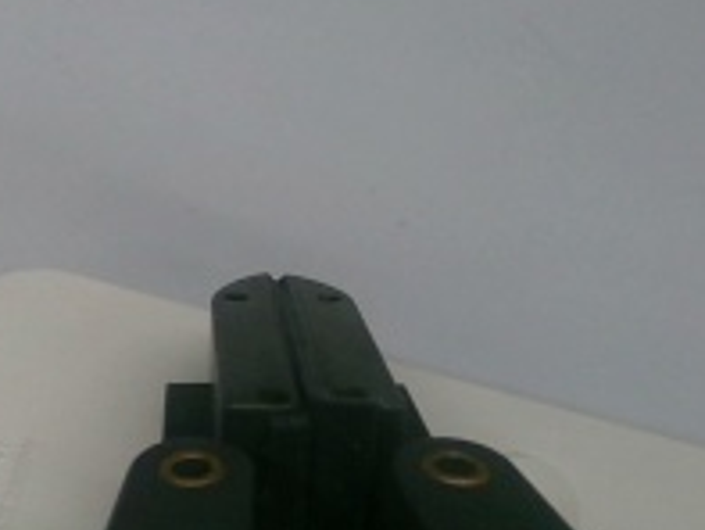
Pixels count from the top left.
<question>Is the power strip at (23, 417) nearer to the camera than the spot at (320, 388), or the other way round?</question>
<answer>Looks like the spot at (320, 388).</answer>
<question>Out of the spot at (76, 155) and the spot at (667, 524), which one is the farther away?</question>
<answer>My answer is the spot at (76, 155).</answer>
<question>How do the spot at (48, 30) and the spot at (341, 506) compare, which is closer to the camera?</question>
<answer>the spot at (341, 506)</answer>
